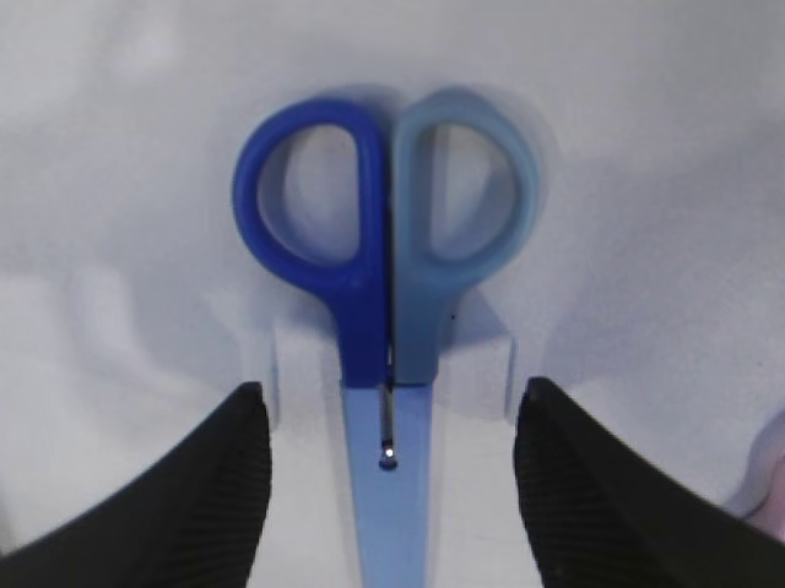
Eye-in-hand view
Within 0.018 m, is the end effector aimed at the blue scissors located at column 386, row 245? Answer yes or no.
no

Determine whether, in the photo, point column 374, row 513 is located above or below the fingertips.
below

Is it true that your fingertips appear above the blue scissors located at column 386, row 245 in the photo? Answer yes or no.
no

